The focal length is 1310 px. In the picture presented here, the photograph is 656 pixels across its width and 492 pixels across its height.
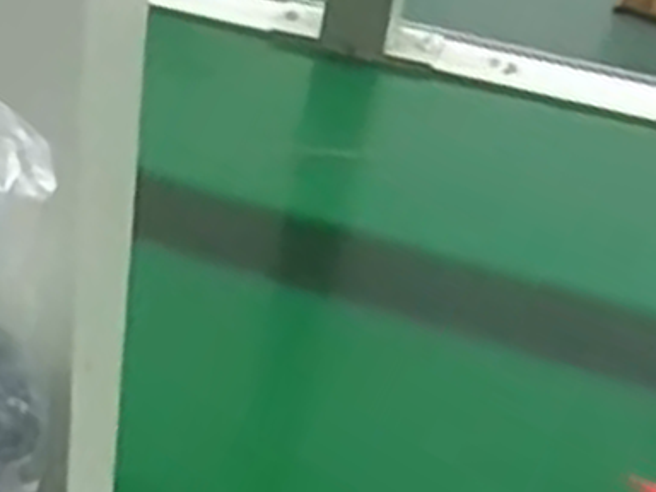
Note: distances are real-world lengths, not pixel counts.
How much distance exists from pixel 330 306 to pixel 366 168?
4.18 inches

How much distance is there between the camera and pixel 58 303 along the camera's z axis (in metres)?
0.36

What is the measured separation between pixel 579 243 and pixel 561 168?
5.2 cm

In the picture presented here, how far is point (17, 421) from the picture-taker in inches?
13.48

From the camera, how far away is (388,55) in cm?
80.4

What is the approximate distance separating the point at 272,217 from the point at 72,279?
19.90 inches

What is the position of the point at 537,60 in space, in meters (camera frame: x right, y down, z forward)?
(0.119, -0.108, 0.817)

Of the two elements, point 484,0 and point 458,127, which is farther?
point 484,0

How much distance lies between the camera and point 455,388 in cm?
91.5

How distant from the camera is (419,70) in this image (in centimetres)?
81.1

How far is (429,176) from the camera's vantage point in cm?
85.8

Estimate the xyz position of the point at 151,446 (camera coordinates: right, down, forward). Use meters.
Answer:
(-0.125, 0.144, 0.925)

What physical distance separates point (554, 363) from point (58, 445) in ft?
1.81

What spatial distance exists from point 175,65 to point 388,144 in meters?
0.15

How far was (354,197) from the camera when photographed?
0.86m

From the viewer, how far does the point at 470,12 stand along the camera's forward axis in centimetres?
94.9

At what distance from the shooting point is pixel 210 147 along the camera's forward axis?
82.1 centimetres

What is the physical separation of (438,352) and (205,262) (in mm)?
168

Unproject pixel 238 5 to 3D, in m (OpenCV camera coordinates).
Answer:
(-0.055, -0.145, 0.805)
